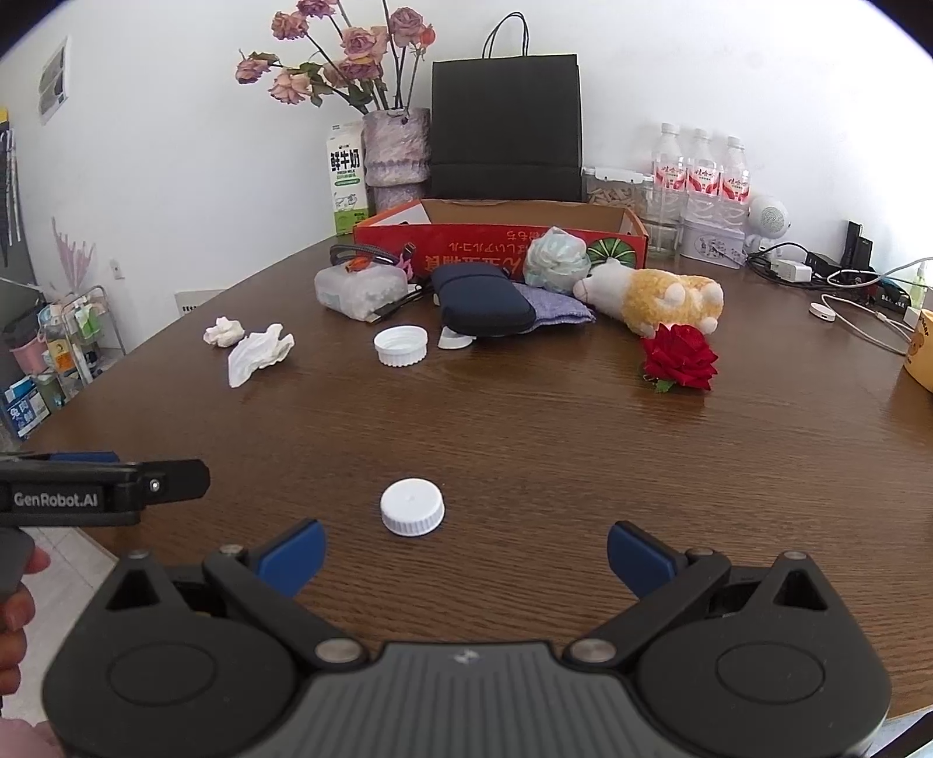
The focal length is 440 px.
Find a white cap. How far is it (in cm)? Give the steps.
Pixel: (413, 504)
Endpoints: (381, 512), (443, 503)
Size in pixels = √((443 − 381)² + (512 − 503)²) = 63 px
True size ≈ 2.9 cm
Depth = focal length × true size ÷ size in pixels = 440 × 2.9 ÷ 63 = 20.3 cm
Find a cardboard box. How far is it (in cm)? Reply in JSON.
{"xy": [494, 232], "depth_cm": 41.7}
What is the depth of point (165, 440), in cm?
25.7
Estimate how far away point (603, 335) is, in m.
0.351
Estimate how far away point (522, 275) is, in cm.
43.9
